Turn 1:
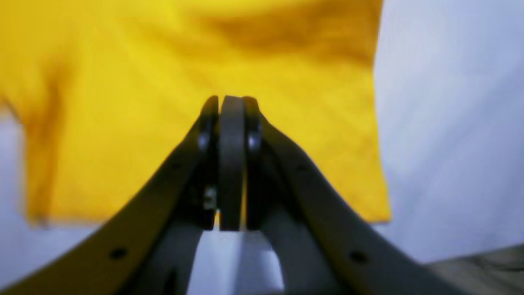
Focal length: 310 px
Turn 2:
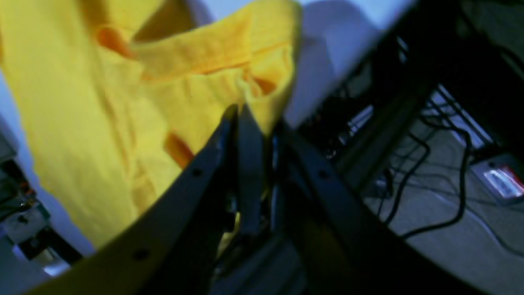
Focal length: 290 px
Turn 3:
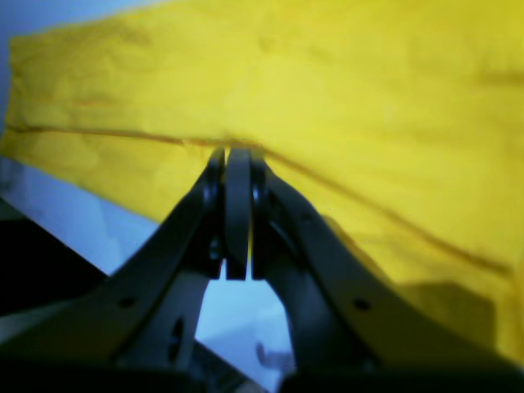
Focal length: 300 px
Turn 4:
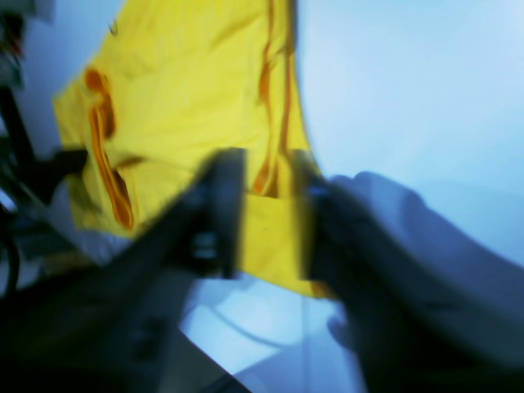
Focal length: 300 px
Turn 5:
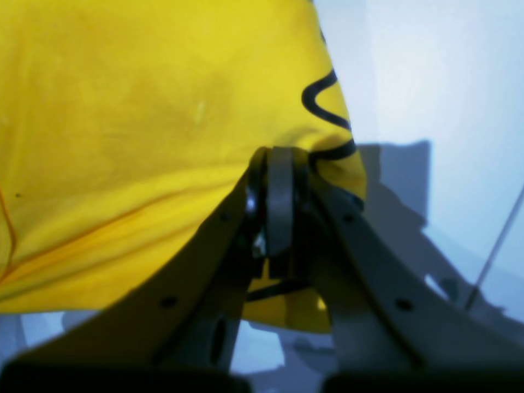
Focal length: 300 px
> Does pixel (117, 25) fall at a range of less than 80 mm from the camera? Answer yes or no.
no
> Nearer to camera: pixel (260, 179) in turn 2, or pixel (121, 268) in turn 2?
pixel (121, 268) in turn 2
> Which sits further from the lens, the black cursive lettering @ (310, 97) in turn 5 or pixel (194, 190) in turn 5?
pixel (194, 190) in turn 5
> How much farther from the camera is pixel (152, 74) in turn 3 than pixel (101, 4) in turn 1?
126 mm
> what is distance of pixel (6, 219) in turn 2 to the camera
1014 mm
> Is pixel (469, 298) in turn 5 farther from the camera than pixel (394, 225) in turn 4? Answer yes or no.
no
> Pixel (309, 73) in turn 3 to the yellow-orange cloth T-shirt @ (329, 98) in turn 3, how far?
26 mm
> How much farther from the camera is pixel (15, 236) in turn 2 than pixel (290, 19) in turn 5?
917 mm
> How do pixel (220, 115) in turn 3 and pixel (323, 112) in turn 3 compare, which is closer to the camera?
pixel (323, 112) in turn 3
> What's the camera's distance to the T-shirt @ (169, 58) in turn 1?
181 mm
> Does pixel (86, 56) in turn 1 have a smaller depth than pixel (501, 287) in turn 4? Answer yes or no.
no
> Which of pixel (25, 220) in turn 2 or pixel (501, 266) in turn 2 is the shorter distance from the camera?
pixel (501, 266) in turn 2
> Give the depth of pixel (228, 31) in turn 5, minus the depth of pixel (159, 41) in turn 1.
-63 mm
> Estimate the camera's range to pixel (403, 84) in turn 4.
126 mm
